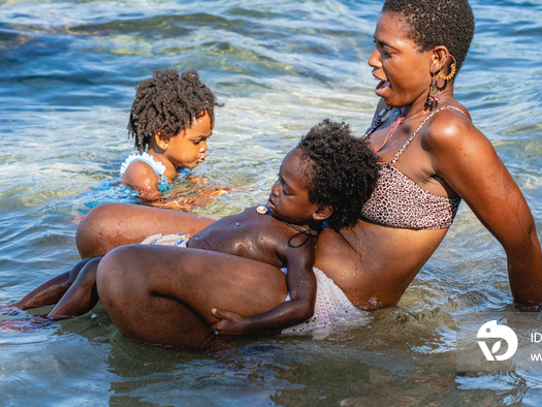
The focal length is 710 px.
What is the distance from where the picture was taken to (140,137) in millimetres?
6091

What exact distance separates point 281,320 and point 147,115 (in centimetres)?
328

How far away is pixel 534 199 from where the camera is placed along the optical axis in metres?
5.48

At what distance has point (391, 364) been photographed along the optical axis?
3212 millimetres

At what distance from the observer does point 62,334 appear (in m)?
3.47

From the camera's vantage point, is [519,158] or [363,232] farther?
[519,158]

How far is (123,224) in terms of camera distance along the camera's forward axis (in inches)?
152

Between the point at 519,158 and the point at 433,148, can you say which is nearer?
the point at 433,148

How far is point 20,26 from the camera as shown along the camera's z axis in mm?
11086

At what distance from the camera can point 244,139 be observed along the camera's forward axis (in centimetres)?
737

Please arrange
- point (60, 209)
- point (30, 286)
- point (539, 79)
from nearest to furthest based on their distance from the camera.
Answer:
point (30, 286)
point (60, 209)
point (539, 79)

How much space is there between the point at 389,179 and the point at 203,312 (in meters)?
1.05

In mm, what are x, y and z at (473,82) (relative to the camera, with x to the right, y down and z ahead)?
(2736, -1640, 9436)

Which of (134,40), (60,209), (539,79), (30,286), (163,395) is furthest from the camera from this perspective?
(134,40)

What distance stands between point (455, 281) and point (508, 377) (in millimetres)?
1264

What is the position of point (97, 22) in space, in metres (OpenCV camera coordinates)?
(-2.84, -2.97, 11.61)

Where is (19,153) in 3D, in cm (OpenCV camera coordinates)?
(-241, -48, 684)

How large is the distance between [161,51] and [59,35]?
1.72 meters

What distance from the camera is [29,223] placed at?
5.18m

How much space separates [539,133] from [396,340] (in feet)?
13.9

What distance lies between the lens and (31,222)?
17.1 feet

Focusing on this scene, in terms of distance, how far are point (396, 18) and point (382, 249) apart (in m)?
1.08

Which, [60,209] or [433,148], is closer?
[433,148]
